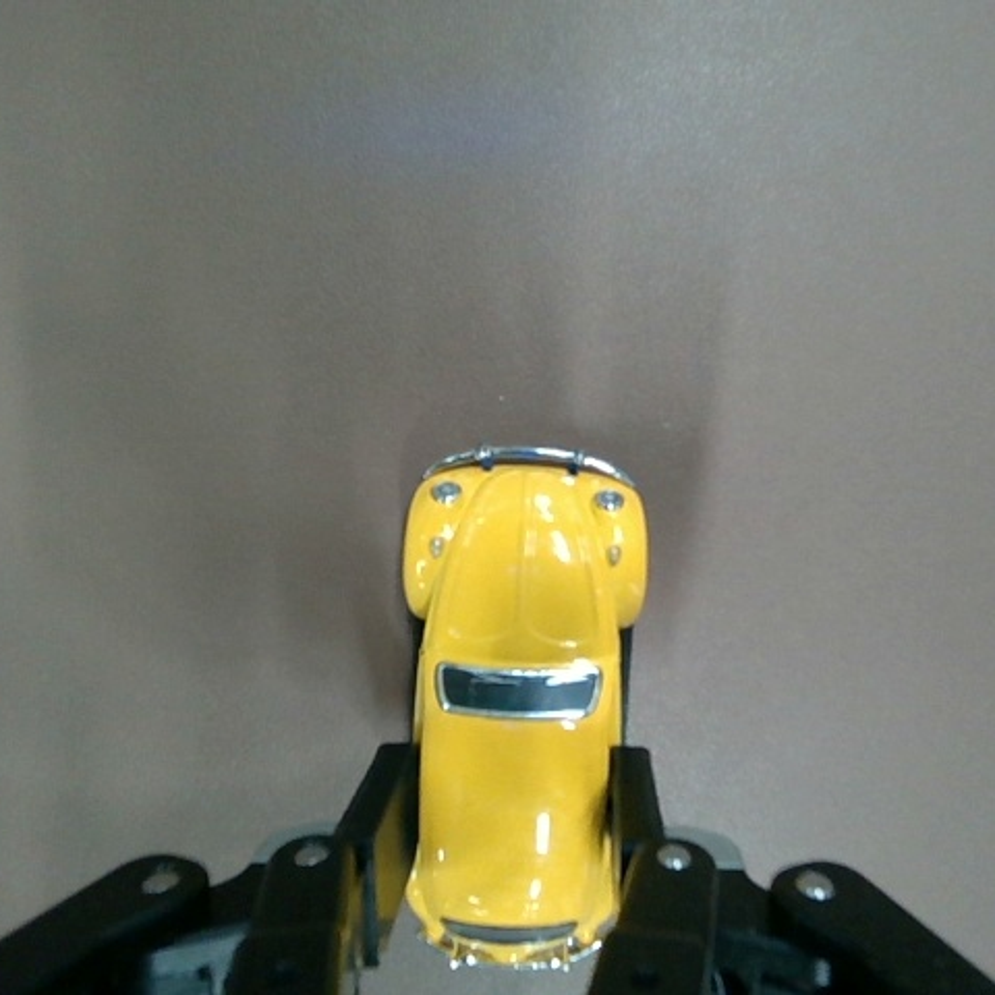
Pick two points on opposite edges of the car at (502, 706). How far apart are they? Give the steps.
Actual size ≈ 3.9 cm
Edges: (415, 706), (624, 706)
Size in pixels = 624 - 415 = 209 px
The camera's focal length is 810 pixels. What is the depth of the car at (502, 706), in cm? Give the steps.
Distance = focal length * actual size / size in pixels = 810 * 3.9 / 209 = 15.1 cm
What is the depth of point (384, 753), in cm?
15.1
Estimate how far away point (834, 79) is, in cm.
15.7
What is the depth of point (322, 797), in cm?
16.8
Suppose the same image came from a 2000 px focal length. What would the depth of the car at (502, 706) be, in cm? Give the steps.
Distance = focal length * actual size / size in pixels = 2000 * 3.9 / 209 = 37.3 cm
